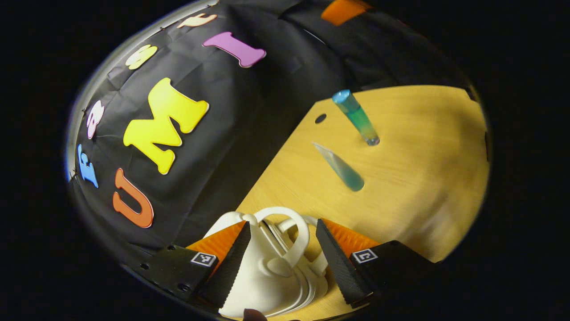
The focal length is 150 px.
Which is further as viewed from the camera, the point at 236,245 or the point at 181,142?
the point at 181,142

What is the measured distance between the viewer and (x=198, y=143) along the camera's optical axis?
435 millimetres

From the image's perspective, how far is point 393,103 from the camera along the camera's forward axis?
28.1cm

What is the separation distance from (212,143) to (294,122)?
0.333m

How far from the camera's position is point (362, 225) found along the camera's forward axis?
7.78 inches

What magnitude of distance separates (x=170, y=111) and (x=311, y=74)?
619 millimetres

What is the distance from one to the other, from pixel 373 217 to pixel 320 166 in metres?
0.210

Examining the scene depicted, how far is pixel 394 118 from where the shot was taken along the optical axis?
0.861ft

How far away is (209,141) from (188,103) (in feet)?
0.622

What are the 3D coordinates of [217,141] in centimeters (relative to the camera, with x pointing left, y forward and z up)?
(23.6, 46.1, 8.3)

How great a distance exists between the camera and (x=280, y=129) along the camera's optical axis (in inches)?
21.41

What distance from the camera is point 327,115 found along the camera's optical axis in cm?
48.6

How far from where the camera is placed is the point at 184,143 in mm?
414

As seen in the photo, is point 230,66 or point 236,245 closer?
point 236,245

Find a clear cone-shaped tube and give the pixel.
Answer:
[340,168]

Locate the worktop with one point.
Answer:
(422,179)

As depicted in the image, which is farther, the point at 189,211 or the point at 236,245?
the point at 189,211

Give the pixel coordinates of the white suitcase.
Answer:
[267,285]

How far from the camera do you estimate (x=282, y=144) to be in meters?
0.562

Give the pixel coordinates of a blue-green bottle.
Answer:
(359, 118)

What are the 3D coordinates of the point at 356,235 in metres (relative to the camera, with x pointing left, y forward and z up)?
(-0.060, 0.091, -0.069)
